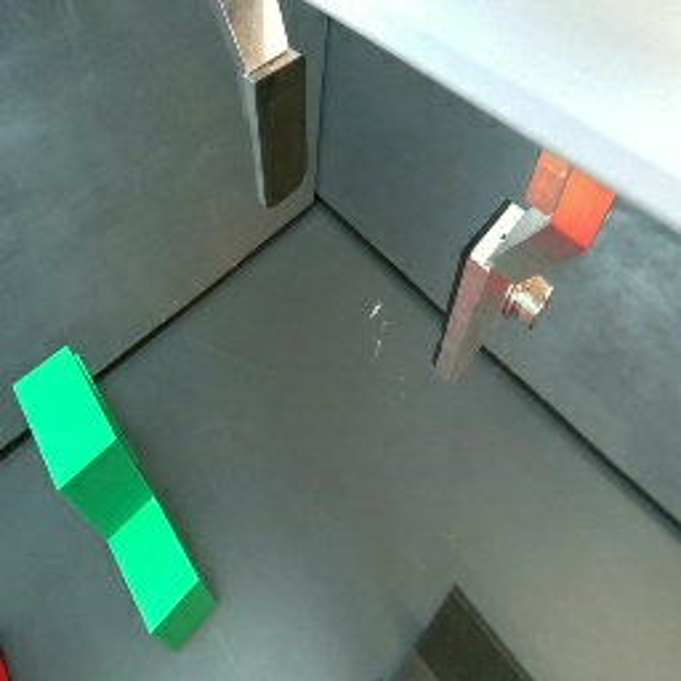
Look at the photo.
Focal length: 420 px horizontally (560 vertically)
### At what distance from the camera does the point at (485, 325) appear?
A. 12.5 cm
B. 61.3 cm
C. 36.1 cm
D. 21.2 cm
A

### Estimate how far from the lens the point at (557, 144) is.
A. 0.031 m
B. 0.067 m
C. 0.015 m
B

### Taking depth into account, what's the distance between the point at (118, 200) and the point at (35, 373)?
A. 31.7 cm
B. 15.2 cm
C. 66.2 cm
B

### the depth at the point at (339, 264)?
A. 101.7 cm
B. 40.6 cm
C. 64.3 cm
B

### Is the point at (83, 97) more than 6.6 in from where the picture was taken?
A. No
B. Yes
B

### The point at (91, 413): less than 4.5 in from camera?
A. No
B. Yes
A

